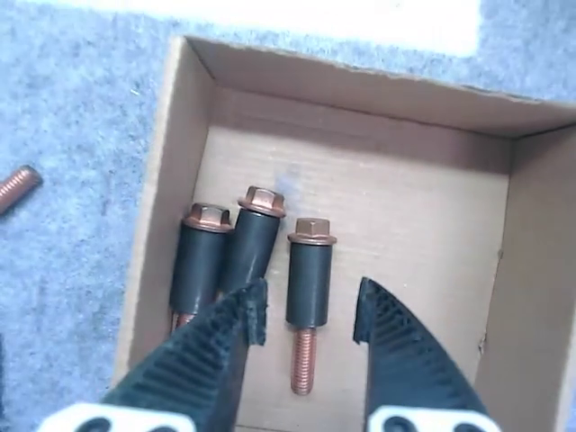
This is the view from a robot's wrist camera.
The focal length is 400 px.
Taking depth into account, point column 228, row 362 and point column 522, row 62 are 184 mm apart.
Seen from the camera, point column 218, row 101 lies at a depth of 179 mm.
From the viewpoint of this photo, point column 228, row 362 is 94 mm away.
